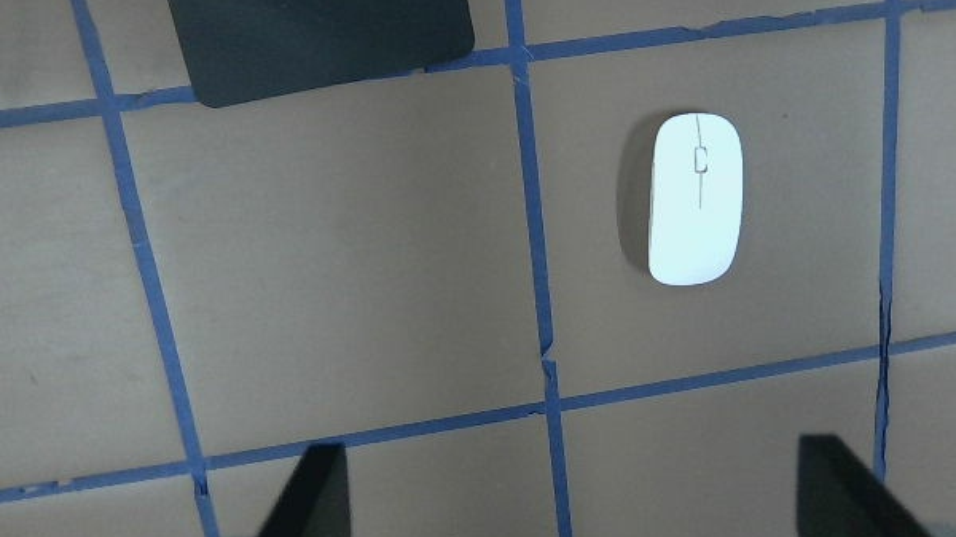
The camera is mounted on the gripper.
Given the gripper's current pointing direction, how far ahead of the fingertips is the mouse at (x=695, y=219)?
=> Roughly 12 in ahead of the tips.
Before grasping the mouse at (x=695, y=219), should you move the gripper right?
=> yes
